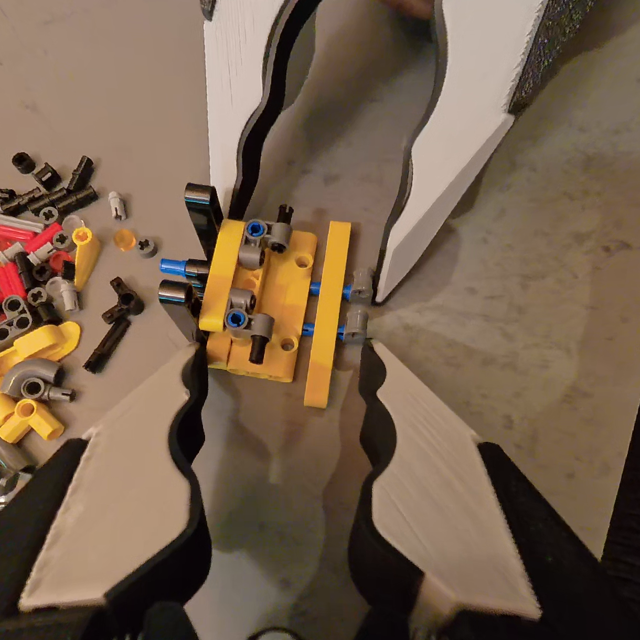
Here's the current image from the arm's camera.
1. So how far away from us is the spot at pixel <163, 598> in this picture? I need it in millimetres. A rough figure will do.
59
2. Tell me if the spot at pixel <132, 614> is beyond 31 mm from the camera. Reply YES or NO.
YES
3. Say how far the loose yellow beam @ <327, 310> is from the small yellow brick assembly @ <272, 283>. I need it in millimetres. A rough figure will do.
22
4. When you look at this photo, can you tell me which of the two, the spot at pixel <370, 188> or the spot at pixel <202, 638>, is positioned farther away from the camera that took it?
spot at pixel <370, 188>
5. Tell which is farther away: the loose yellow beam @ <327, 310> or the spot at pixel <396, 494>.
loose yellow beam @ <327, 310>
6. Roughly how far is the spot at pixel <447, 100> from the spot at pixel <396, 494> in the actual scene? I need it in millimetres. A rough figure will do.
106
